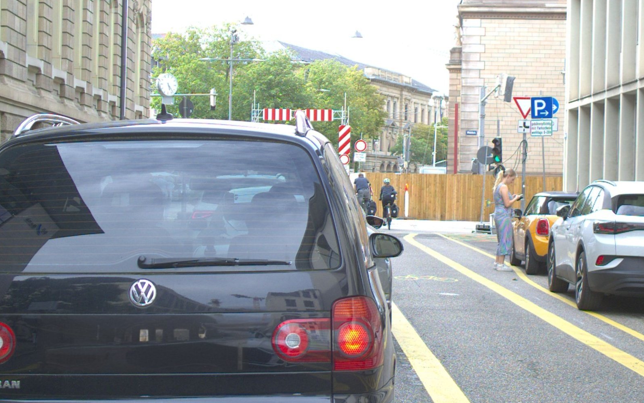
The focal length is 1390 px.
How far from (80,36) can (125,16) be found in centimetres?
969

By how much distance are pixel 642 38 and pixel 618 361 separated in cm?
2587

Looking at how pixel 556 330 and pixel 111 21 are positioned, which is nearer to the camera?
pixel 556 330

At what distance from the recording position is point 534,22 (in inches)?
2526

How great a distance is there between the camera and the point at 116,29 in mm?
42965

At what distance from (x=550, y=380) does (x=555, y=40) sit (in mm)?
54660

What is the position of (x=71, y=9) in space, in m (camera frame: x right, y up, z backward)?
(-6.55, 5.00, -36.31)

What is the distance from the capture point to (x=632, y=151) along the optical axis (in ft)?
121

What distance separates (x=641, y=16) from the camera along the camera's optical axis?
36876 millimetres

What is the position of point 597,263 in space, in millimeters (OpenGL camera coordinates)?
(3314, -745, -16726)

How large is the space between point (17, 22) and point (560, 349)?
1899 centimetres

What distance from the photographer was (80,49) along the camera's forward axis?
120ft

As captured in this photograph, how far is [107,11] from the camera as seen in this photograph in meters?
42.7

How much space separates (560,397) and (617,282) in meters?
6.84

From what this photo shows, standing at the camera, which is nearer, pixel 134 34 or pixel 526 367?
pixel 526 367

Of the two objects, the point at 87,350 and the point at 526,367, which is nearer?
the point at 87,350

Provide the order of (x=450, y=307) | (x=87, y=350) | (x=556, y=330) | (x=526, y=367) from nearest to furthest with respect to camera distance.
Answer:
(x=87, y=350), (x=526, y=367), (x=556, y=330), (x=450, y=307)

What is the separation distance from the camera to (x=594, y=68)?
140 ft

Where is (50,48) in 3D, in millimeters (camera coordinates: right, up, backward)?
(-6484, 3623, -33110)

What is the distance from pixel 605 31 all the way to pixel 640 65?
6095 millimetres

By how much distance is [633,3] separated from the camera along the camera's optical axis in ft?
127

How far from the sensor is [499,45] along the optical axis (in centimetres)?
6432

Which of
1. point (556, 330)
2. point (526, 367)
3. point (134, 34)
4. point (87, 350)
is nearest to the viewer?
point (87, 350)
